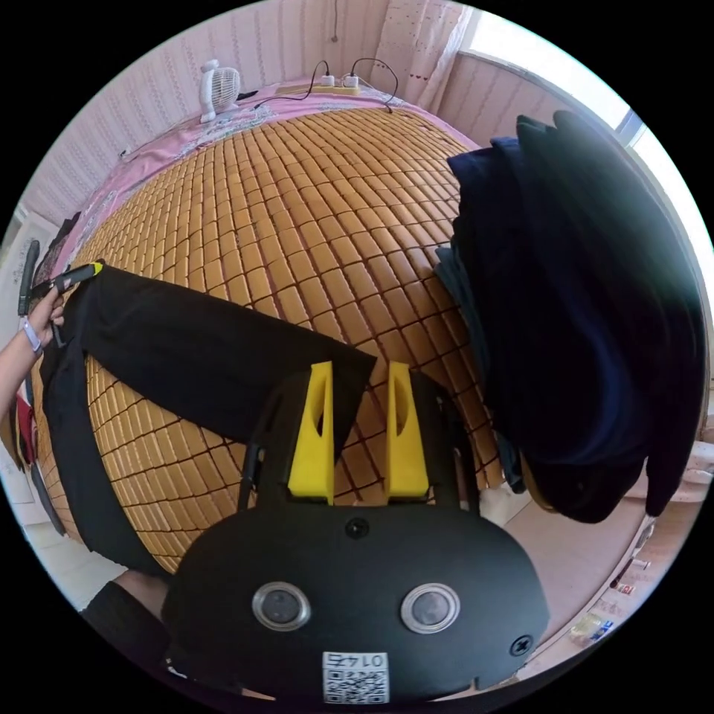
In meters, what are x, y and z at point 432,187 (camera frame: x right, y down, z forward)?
(0.122, -0.289, 0.260)

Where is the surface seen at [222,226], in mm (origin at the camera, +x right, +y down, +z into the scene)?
(-189, -190, 217)

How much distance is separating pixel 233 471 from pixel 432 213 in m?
0.40

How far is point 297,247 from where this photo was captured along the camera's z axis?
8.49 inches

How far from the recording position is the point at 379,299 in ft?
0.69

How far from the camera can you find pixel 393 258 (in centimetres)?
22.1

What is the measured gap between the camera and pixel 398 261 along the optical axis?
8.70 inches

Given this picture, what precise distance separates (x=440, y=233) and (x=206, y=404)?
344mm

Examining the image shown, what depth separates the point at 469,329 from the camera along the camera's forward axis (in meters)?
0.20

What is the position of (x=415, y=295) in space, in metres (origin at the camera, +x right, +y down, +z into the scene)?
(0.062, -0.073, 0.215)

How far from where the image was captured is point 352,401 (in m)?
0.19

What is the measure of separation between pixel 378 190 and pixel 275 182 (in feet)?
0.53

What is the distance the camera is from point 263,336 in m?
0.19

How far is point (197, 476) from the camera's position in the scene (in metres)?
0.16

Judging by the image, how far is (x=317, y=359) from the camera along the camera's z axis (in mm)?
194

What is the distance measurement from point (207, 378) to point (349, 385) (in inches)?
5.55

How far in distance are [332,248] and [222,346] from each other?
0.16m

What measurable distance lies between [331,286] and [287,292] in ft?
0.15
